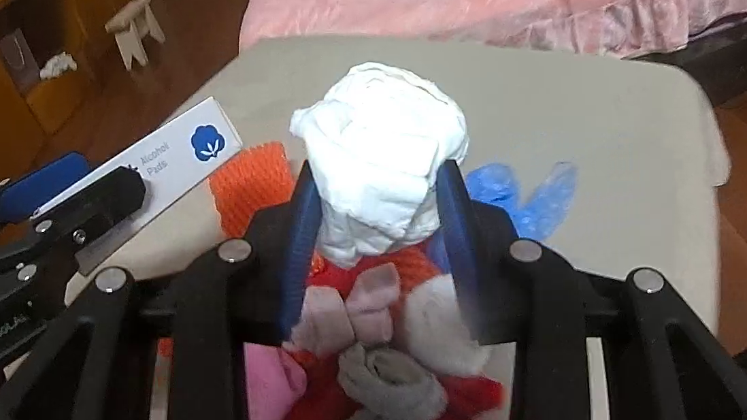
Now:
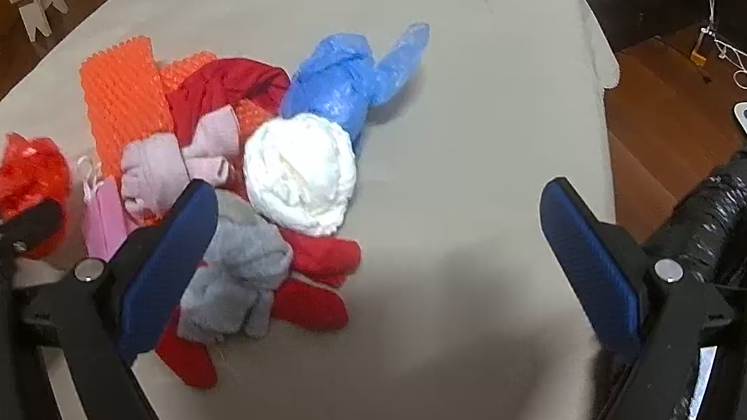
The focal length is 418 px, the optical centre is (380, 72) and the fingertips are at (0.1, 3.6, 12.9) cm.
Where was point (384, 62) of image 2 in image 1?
[531, 203]
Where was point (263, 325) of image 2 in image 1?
out of view
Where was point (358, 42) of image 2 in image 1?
[506, 177]
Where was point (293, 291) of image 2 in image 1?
out of view
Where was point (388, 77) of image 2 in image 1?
[536, 222]
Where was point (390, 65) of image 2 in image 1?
[539, 208]
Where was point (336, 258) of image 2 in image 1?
[481, 395]
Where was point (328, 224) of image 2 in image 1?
[475, 365]
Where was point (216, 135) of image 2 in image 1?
[378, 293]
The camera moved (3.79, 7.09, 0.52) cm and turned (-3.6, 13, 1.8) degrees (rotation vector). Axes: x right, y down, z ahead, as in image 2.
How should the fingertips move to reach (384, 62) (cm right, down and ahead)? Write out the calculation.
Same point in image 1: (531, 203)
Lens distortion: too large to triangulate
Estimated depth ≈ 25.0 cm
Right of the camera = (x - centre x) × depth / focal length = (384 - 380) × 25.0 / 418 = 0.2 cm
Down from the camera = (y - centre y) × depth / focal length = (62 - 72) × 25.0 / 418 = -0.6 cm
Offset = (right, down, depth) - fingertips = (0.2, -0.6, 25.0) - (0.1, 3.6, 12.9) = (0.1, -4.2, 12.1) cm
Would the fingertips close on that exact spot? no
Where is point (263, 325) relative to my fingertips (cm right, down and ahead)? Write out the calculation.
Same point in image 1: out of view, so can't triangulate
Estimated depth ≈ 15.4 cm
Right of the camera ≈ -5.1 cm
Down from the camera ≈ 11.1 cm
Offset = (right, down, depth) - fingertips = (-5.1, 11.1, 15.4) - (0.1, 3.6, 12.9) = (-5.2, 7.5, 2.5) cm
Would the fingertips close on that exact spot? no
